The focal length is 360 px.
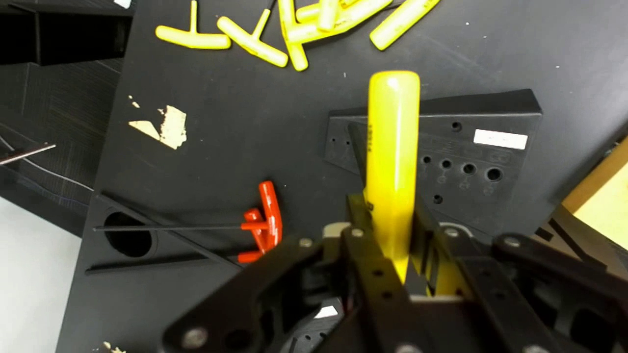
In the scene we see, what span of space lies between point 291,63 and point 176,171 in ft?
0.669

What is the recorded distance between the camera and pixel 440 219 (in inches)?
14.86

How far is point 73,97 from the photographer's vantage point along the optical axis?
1249 millimetres

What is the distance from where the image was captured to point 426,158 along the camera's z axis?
365 mm

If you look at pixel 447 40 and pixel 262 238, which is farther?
pixel 262 238

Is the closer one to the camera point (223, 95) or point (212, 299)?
point (212, 299)

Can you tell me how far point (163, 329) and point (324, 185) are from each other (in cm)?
36.6

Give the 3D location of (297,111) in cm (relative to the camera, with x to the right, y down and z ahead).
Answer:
(-2.2, -7.4, 40.1)

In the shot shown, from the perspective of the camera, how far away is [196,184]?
0.459 m

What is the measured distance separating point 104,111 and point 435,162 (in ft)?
4.120

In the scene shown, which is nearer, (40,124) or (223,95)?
(223,95)

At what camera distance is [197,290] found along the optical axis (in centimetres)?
52.2

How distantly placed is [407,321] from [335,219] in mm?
367

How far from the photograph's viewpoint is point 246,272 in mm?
104

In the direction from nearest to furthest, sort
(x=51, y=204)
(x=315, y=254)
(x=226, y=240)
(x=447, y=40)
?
1. (x=315, y=254)
2. (x=447, y=40)
3. (x=226, y=240)
4. (x=51, y=204)

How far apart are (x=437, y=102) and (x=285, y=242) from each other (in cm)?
29.4

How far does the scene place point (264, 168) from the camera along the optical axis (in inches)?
17.11

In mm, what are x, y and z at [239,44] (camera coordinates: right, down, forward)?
(-82, -142, 384)

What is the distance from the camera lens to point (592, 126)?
0.358 m

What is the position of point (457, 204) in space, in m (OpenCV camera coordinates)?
(0.142, 0.028, 0.365)

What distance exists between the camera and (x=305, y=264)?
0.112 metres

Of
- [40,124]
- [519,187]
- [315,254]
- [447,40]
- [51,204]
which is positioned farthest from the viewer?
[51,204]

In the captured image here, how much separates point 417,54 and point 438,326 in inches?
12.73
